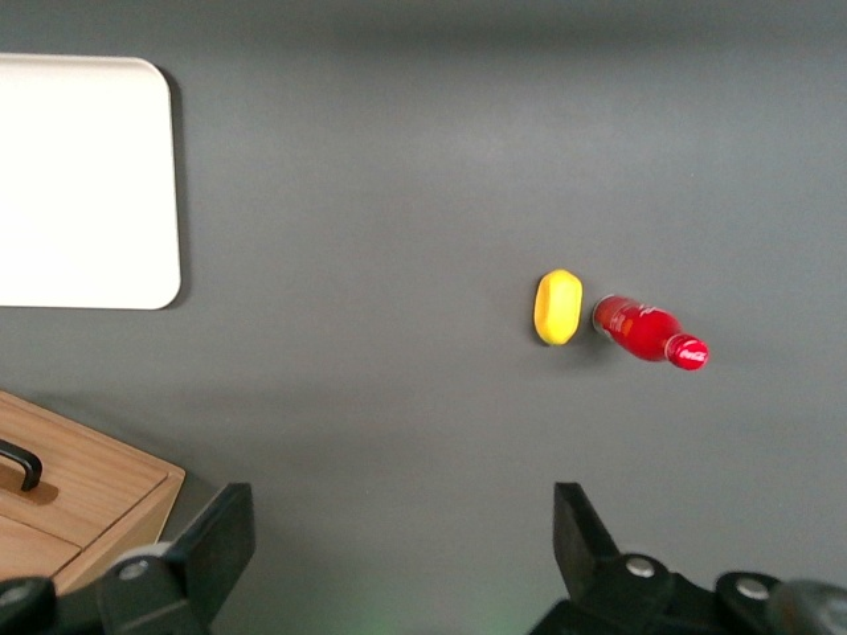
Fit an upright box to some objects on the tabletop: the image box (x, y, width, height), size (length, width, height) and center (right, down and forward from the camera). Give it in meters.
red bottle: [593, 295, 115, 75]; [0.042, 0.040, 0.191]; [0.206, 0.008, 0.493] m
yellow capsule container: [535, 269, 47, 76]; [0.080, 0.045, 0.040]; [0.148, -0.014, 0.566] m

